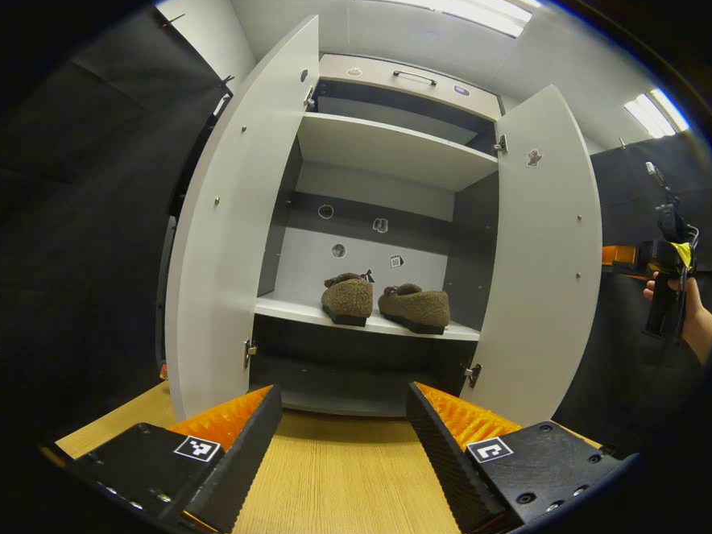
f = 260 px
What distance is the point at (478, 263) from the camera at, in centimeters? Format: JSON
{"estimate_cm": 61.5}
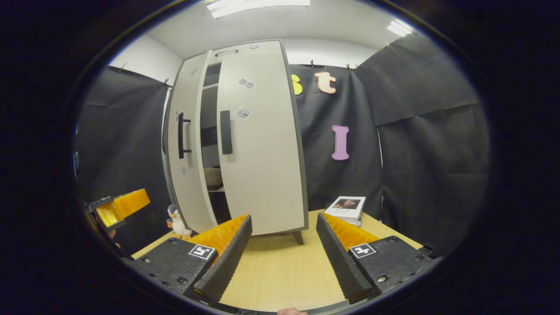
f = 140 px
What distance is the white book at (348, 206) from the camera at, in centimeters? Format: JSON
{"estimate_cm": 53.8}
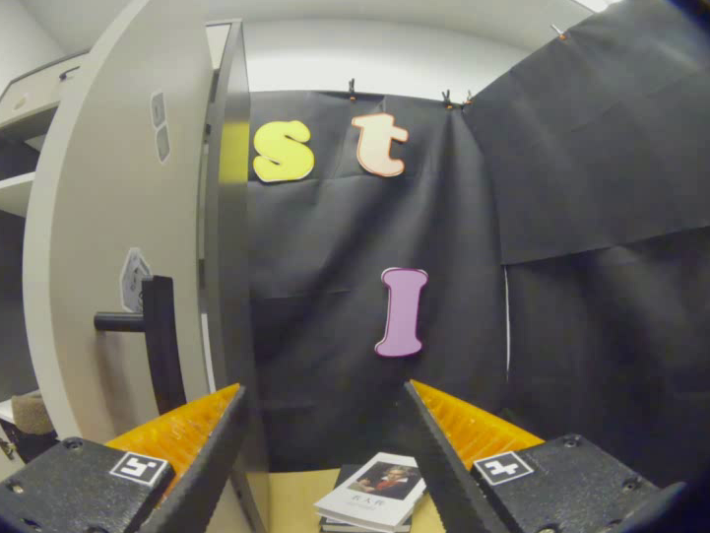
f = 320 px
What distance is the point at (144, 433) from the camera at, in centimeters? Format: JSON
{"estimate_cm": 8.1}
